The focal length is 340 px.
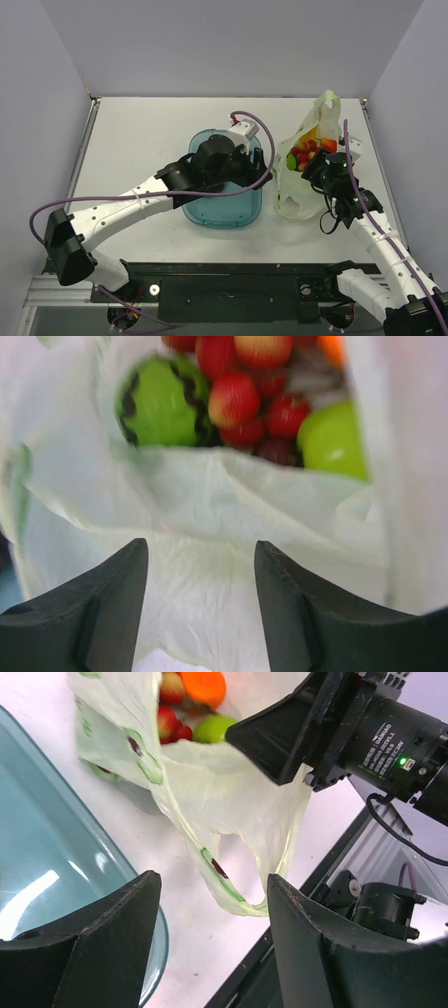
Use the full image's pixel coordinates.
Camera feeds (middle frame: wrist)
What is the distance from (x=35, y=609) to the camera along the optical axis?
0.071 meters

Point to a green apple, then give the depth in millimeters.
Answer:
(335,438), 212 millimeters

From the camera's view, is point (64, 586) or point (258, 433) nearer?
point (64, 586)

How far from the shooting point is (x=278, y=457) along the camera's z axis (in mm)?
243

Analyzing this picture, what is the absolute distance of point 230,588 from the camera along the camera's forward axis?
0.206 metres

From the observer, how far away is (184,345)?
24.4 cm

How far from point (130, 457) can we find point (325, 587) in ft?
0.590

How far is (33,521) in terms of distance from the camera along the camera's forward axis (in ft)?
0.571

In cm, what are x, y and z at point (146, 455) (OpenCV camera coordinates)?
(-5.4, -3.3, 23.5)

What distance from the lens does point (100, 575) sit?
9.8 centimetres

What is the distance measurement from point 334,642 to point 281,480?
0.154 meters

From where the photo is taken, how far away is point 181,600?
0.209m

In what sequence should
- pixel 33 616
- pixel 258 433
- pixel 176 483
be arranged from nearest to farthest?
pixel 33 616, pixel 176 483, pixel 258 433

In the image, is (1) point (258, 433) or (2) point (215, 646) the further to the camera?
(1) point (258, 433)

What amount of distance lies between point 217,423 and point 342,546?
0.120m

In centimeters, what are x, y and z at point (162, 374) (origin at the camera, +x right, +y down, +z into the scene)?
(-4.3, -9.1, 23.5)

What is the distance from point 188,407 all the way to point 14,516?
0.426 feet

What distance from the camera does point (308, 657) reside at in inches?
3.02
